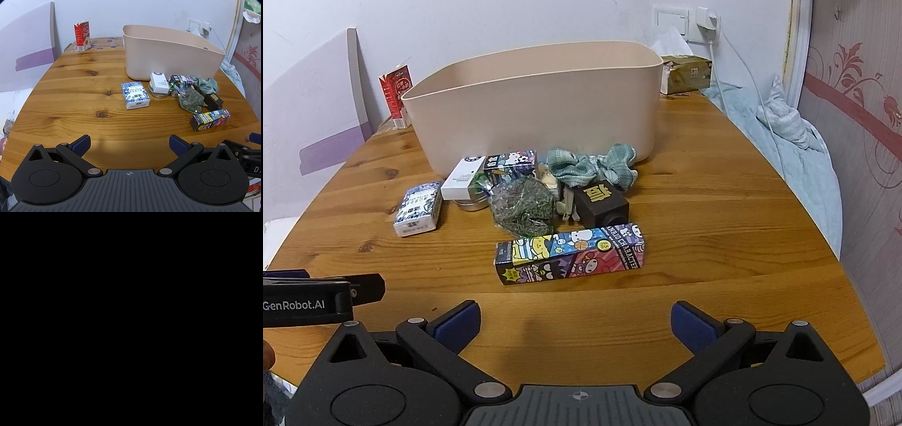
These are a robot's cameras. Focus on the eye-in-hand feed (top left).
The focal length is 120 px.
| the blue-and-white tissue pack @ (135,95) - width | 4.9 cm. |
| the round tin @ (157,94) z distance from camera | 26.2 cm. |
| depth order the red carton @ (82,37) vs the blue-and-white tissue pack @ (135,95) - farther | The red carton. |
